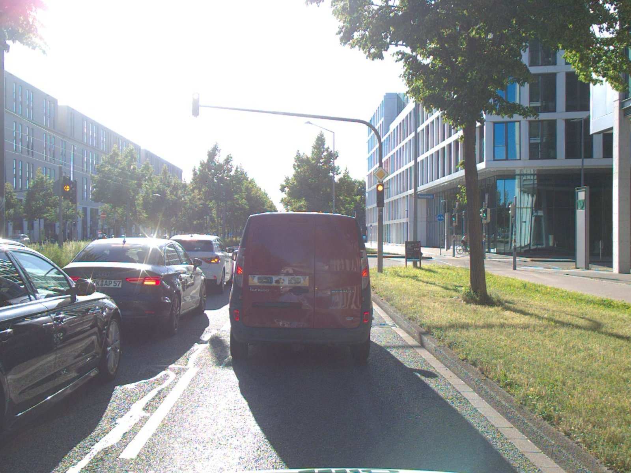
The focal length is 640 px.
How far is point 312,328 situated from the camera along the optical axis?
746 cm

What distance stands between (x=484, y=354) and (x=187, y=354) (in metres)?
3.63

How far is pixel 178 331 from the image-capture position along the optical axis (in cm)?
965

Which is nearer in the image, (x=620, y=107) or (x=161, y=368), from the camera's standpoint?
(x=161, y=368)

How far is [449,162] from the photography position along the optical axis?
205 ft

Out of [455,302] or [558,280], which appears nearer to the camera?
[455,302]

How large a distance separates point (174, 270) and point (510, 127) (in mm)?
44365

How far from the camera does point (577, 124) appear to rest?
159ft

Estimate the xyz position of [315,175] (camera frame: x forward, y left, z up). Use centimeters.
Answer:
(6625, -3, 606)

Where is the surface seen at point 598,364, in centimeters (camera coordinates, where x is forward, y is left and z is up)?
(730, -324, -140)

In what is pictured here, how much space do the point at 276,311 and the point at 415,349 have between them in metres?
2.41

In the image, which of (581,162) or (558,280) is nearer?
(558,280)

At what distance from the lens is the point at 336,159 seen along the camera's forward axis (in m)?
67.8

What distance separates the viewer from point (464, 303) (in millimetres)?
12984

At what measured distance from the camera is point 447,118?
13984 mm

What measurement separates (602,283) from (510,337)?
1579 cm

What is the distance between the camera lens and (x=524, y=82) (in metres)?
13.5

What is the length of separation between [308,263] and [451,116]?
763cm

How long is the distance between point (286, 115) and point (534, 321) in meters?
14.8

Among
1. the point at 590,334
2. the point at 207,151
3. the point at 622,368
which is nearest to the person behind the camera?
the point at 622,368

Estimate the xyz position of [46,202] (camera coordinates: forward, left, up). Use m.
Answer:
(79.71, 33.68, 4.08)

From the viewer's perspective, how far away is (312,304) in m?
7.59

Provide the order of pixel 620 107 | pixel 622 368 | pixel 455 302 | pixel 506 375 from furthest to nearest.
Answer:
pixel 620 107 > pixel 455 302 > pixel 622 368 > pixel 506 375
